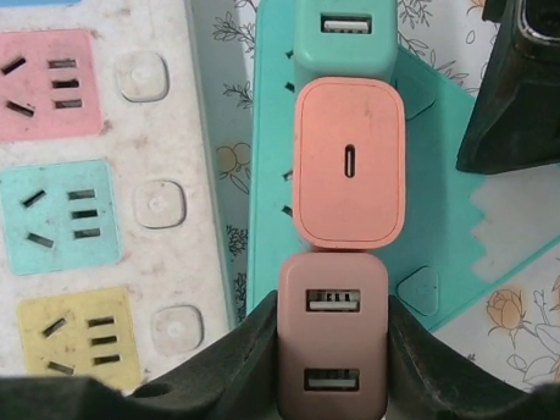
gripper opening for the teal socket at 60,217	3.4 cm
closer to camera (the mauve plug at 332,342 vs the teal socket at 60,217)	the mauve plug
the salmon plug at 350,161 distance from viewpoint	11.6 cm
